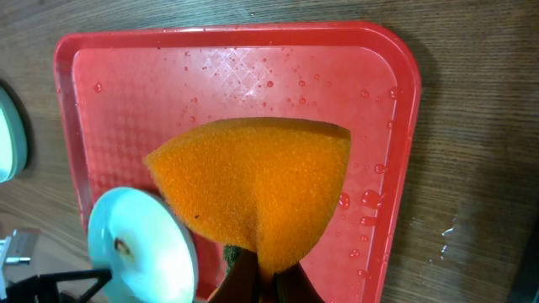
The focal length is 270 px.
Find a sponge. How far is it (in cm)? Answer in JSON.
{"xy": [262, 189], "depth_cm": 7.7}
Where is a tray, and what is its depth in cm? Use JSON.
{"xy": [253, 77], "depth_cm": 23.8}
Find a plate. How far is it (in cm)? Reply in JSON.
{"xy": [144, 247], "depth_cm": 35.8}
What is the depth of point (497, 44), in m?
0.166
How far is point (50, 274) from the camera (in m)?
0.323
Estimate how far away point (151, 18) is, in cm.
27.5
